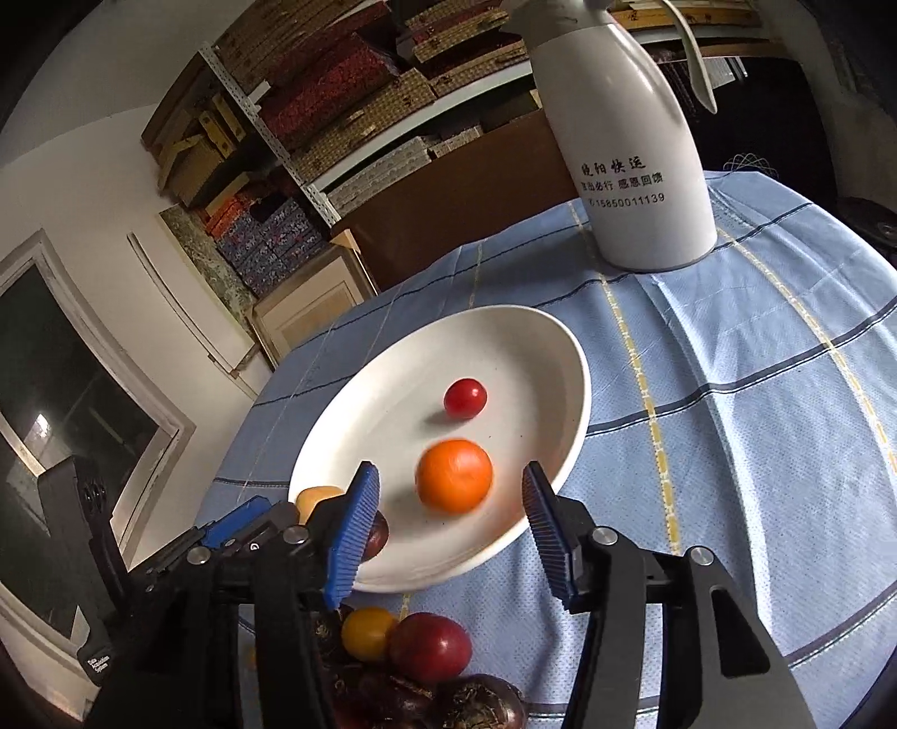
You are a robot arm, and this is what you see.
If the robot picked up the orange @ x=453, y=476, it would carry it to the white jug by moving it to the right in the frame.
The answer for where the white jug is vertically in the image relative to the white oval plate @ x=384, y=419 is up.
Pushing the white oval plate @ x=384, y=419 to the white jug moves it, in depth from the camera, closer
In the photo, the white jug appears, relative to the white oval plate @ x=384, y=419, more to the right.
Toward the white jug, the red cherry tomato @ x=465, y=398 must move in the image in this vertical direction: up.
